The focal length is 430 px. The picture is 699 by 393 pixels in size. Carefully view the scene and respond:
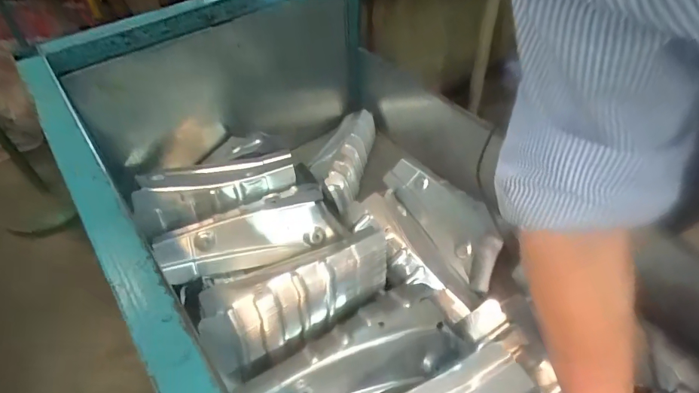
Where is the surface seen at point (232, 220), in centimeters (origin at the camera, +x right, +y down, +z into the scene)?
(-19.2, 4.0, 70.0)

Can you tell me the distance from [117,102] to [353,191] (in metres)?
0.522

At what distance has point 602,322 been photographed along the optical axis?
1.159ft

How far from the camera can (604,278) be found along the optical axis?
35.0 cm

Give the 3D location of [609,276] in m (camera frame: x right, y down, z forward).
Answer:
(0.214, 0.066, 0.350)

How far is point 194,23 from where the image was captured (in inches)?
28.99

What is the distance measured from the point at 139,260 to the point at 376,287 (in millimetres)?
399

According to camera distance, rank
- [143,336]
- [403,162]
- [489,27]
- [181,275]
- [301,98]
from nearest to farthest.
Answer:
[143,336], [181,275], [403,162], [301,98], [489,27]

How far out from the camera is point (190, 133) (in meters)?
0.882

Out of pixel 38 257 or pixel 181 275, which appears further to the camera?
pixel 38 257

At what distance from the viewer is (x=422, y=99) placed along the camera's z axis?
101.1 centimetres

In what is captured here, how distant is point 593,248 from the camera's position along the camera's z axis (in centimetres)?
34.7

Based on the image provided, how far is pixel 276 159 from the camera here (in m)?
0.808

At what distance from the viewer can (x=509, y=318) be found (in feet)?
2.119

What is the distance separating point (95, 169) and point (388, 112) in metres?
0.737

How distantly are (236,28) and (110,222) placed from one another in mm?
522

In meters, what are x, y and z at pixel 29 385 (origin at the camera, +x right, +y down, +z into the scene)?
(-1.107, 0.656, 1.475)

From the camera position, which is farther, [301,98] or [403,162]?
[301,98]

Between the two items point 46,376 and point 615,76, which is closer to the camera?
point 615,76

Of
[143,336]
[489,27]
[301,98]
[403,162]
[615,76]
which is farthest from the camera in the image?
[489,27]

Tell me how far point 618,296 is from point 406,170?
0.601 metres

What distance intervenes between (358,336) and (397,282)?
24.8 cm

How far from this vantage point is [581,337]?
14.02 inches
